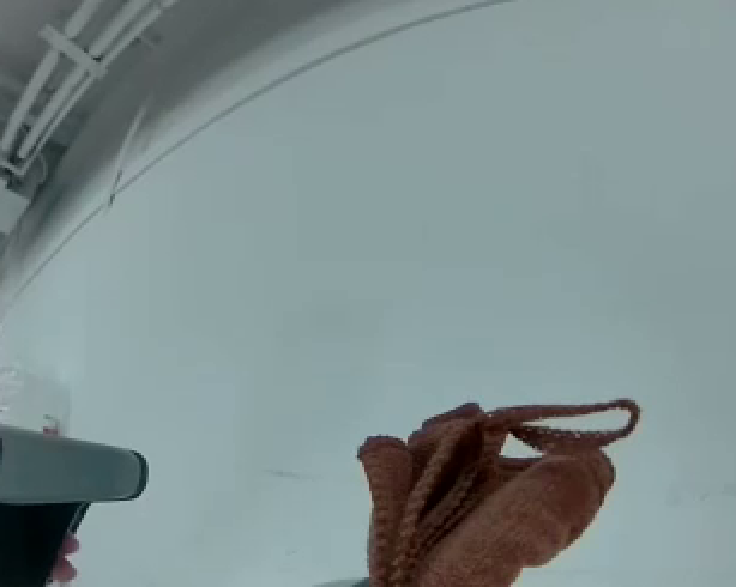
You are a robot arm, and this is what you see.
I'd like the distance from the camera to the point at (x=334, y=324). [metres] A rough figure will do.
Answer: about 0.64 metres
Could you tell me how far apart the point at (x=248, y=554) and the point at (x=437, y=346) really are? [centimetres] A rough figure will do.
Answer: about 51 centimetres
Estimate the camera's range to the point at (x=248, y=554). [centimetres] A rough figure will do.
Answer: about 54 centimetres
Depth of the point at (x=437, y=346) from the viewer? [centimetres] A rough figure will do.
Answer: about 53 centimetres
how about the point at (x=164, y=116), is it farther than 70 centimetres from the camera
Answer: yep
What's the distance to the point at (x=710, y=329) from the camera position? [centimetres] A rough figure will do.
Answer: about 35 centimetres
